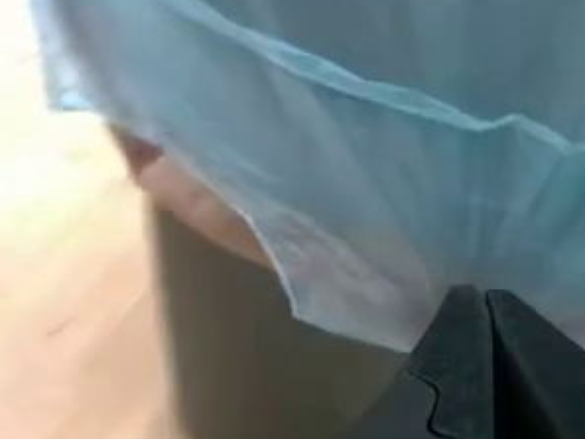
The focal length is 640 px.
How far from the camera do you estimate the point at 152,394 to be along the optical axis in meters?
0.226

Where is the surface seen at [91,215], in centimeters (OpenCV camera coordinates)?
(-7.9, -0.2, 28.3)

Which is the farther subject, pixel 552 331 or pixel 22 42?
pixel 22 42

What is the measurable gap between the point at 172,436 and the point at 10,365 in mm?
56

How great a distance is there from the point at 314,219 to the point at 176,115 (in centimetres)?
3.2

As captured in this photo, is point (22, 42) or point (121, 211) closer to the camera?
point (121, 211)

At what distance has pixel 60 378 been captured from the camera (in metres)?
0.225

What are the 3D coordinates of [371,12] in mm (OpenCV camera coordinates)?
(14, -36, 109)

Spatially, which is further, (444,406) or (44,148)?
(44,148)

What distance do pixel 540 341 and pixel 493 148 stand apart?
0.039 metres

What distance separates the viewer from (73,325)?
0.790ft

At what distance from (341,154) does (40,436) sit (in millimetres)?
147

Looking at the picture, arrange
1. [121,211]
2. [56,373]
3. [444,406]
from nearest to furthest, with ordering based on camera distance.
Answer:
1. [444,406]
2. [56,373]
3. [121,211]

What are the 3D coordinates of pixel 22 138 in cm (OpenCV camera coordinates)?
(-11.6, -3.6, 31.1)

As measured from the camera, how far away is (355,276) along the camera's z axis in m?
0.121

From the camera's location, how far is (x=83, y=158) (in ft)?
1.012

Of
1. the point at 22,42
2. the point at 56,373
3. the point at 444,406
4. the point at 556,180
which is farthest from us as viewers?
the point at 22,42

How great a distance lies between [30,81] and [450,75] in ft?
0.933

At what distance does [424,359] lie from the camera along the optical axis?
2.93 inches

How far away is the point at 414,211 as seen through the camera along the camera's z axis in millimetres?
113

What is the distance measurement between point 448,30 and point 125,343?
6.87 inches

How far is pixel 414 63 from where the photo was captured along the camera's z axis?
109 millimetres

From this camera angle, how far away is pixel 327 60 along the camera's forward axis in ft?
0.373
